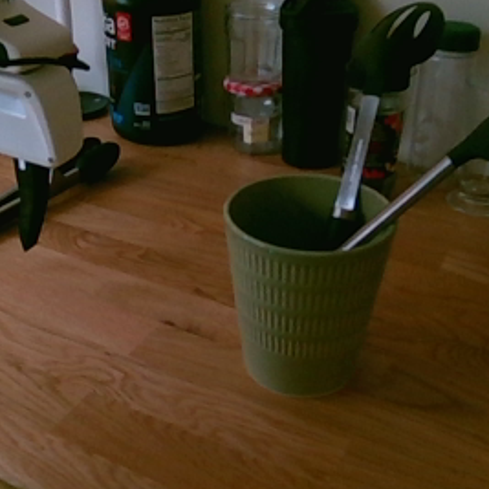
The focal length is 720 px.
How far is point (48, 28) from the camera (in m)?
0.551
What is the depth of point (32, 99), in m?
0.538
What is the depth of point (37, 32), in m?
0.540
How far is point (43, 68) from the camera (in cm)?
54.7
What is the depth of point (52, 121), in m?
0.548
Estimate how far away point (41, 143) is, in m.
0.562
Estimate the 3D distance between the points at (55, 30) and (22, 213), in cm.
15.9
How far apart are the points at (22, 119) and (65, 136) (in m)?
0.035
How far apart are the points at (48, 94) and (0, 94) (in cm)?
4.8
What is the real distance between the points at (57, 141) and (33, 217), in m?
0.100
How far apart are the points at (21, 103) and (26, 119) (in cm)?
1.3
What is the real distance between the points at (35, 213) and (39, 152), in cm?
8.0
